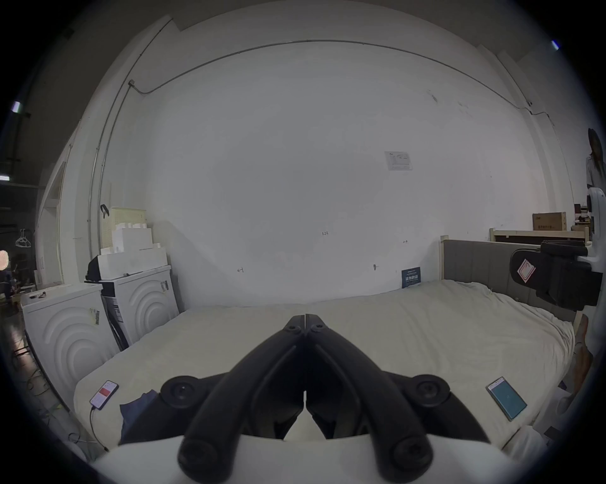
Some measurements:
i need the depth for the spot at x=349, y=291
(Unit: mm) Roughly is fine.
1239
Is the spot at x=330, y=388 set back farther from the camera than the spot at x=341, y=228?
no
Distance of the spot at x=422, y=128 from the lens in mm? Roughly is fine.
1166
Need depth of the spot at x=165, y=216 from the camera. (Unit: mm) Roughly is fine.
1281
